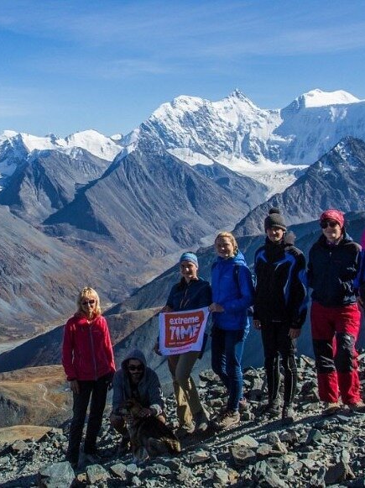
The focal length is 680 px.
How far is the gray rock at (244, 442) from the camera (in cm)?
797.7
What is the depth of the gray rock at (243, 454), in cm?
764.8
